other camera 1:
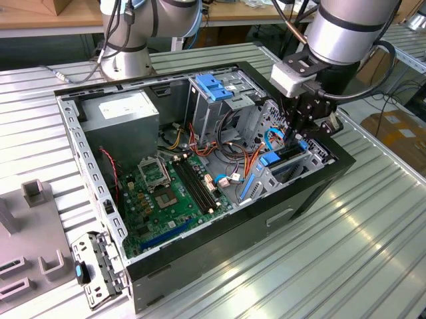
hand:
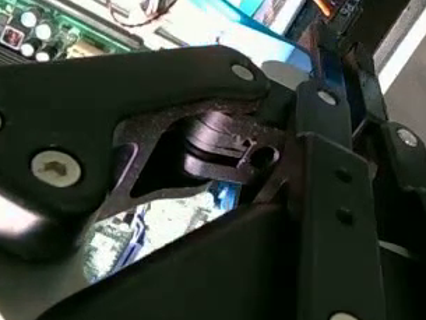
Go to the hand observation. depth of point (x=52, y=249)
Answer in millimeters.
74 mm
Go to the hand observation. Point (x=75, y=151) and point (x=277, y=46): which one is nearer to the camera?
point (x=75, y=151)
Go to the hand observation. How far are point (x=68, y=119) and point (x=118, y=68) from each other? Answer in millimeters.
18 mm
